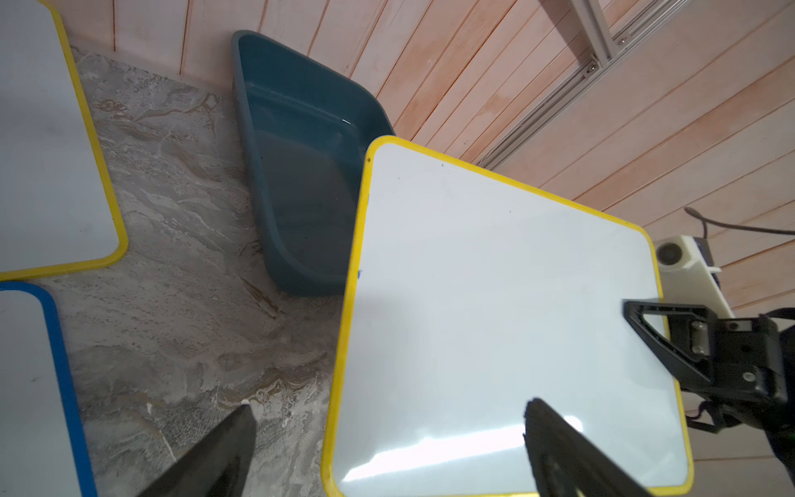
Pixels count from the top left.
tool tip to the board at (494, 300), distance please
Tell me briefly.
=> 12 cm from the fingertips.
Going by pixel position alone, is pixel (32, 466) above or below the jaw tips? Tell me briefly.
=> In the image, pixel (32, 466) is below the jaw tips.
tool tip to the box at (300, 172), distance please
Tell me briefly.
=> 36 cm in a straight line.
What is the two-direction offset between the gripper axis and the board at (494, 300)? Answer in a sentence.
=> Go 7 cm to the right and 2 cm down.
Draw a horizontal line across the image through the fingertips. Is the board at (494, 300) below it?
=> No.
